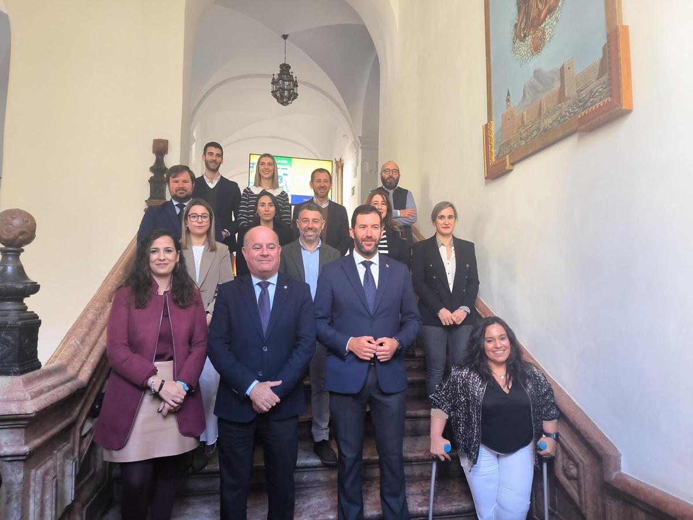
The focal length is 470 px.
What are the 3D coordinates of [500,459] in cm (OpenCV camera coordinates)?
(77, 99, 236)

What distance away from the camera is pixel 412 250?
135 inches

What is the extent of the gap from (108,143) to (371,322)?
372cm

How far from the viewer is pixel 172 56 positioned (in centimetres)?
495

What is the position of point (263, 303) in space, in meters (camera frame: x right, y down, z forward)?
(-0.40, 0.21, 2.29)

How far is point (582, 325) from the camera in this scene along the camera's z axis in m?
2.44

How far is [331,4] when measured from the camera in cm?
802

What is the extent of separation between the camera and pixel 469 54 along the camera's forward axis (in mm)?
3938

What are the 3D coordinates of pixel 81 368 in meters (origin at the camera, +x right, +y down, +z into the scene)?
(-1.23, 0.51, 2.20)

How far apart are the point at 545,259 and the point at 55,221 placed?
4.36 m

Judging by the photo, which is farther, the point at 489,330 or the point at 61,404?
the point at 489,330

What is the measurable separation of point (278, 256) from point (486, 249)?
1848mm

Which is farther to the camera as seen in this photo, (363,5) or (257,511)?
(363,5)

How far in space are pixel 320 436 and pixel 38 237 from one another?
344 cm

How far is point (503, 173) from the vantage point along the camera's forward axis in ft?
10.7

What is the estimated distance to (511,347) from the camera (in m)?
2.44

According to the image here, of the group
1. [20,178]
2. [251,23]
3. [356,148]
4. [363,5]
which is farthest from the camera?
[356,148]

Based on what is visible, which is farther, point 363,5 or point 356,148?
point 356,148

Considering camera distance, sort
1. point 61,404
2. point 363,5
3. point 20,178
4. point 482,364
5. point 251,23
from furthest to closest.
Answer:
point 251,23
point 363,5
point 20,178
point 482,364
point 61,404

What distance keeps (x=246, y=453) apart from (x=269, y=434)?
131mm

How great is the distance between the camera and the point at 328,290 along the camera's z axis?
2.43 m

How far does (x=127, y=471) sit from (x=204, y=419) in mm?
361

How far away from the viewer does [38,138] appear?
4590mm
